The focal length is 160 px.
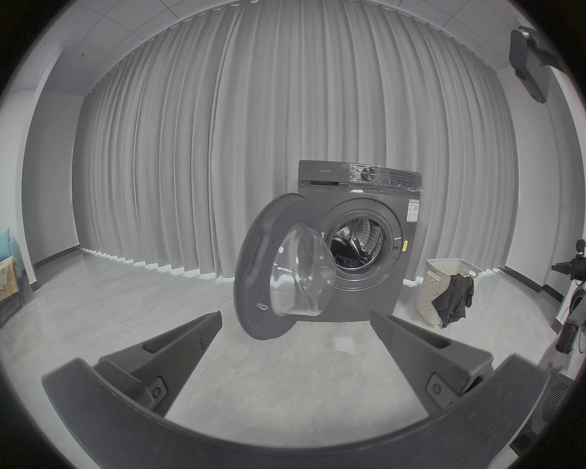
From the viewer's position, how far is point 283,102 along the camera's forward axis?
0.926 metres

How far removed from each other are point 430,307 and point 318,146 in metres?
1.292

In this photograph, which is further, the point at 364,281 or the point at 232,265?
the point at 232,265

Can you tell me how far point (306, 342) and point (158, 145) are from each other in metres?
1.828

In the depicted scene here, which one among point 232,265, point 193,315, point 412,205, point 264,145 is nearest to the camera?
point 412,205

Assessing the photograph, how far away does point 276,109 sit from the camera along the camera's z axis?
0.911 meters

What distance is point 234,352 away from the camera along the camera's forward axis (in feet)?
2.024

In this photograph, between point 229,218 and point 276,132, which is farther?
point 229,218

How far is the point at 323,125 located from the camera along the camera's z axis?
973 millimetres

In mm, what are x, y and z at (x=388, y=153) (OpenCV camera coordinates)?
(673, -571, 937)

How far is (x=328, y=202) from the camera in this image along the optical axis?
66.7cm

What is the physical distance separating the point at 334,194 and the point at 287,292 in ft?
1.504

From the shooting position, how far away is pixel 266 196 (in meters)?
1.059

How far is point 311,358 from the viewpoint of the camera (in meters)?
0.606

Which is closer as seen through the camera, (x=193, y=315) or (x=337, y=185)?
(x=337, y=185)

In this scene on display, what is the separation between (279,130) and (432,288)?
1.414 metres

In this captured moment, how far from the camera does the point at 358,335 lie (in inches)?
28.60

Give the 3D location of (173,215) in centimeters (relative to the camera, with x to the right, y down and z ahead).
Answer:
(-102.5, -16.4, 116.5)

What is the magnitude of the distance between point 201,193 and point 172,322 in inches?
36.16

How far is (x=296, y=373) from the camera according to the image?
53.5cm

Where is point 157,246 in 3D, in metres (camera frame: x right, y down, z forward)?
(-1.288, 0.121, 1.230)

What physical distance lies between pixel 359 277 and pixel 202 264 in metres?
1.201

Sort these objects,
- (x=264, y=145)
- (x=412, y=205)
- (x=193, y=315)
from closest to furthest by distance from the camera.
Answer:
(x=412, y=205), (x=193, y=315), (x=264, y=145)
